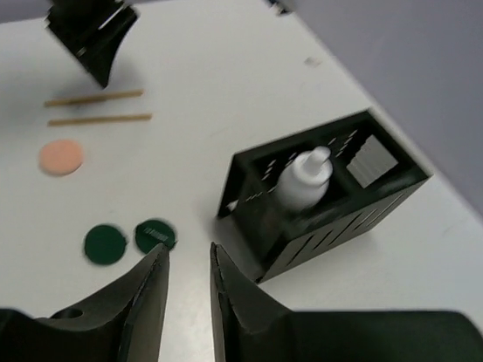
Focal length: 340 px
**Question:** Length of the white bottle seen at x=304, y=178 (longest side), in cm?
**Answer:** 6.5

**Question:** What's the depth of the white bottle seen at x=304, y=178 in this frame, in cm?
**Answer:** 30.7

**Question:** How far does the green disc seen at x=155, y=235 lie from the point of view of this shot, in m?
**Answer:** 0.428

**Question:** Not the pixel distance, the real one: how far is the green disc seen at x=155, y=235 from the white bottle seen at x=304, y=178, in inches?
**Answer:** 7.9

